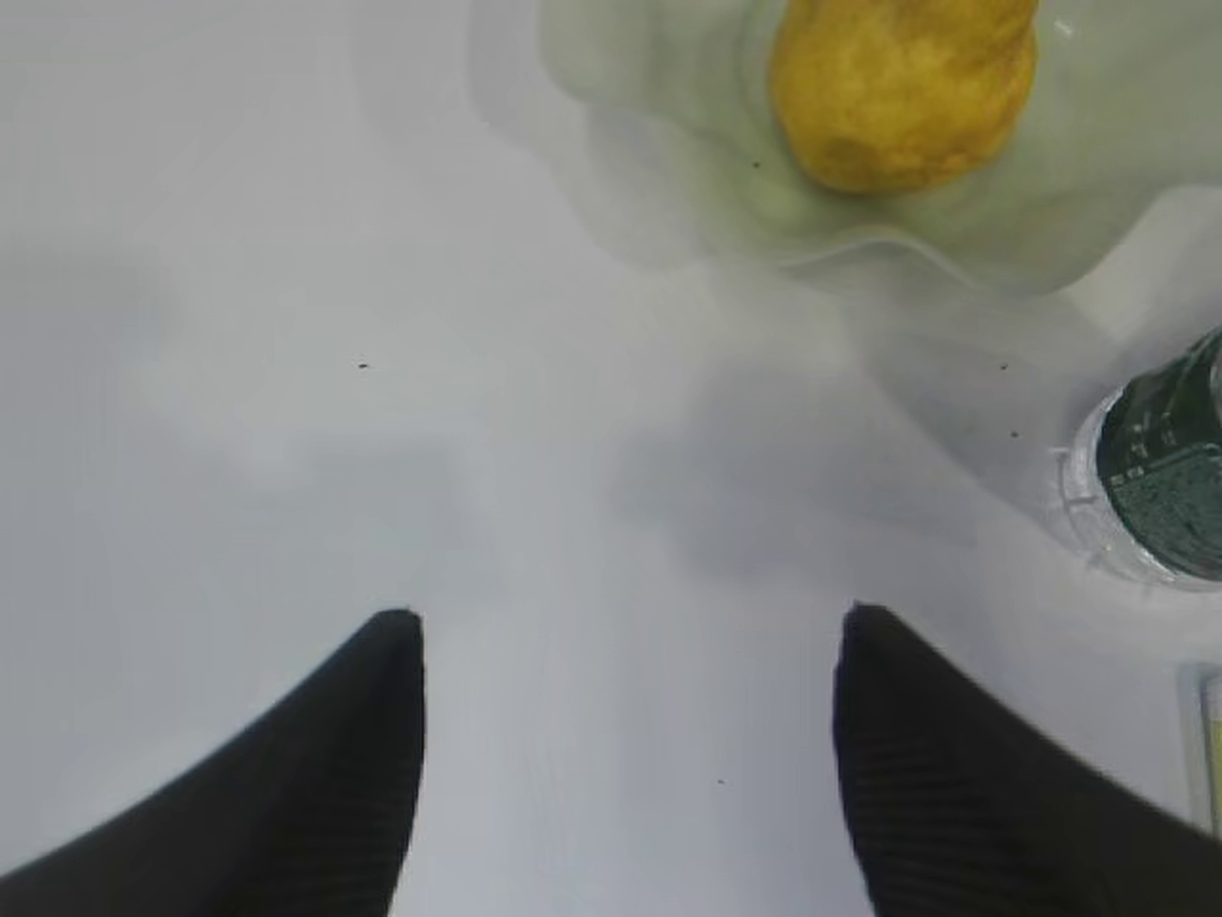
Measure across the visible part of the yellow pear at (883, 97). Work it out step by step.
True size: about 7.2 cm
Endpoints: (770, 97), (1026, 97)
Size in pixels = 1026 - 770 = 256 px
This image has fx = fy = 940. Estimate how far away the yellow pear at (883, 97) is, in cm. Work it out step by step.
Depth = focal length * true size / size in pixels = 940 * 7.2 / 256 = 26.4 cm
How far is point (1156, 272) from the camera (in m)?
0.299
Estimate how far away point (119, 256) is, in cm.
30.3
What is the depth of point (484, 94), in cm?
32.0
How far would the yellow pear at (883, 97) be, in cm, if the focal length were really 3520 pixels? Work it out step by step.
Depth = focal length * true size / size in pixels = 3520 * 7.2 / 256 = 99.0 cm
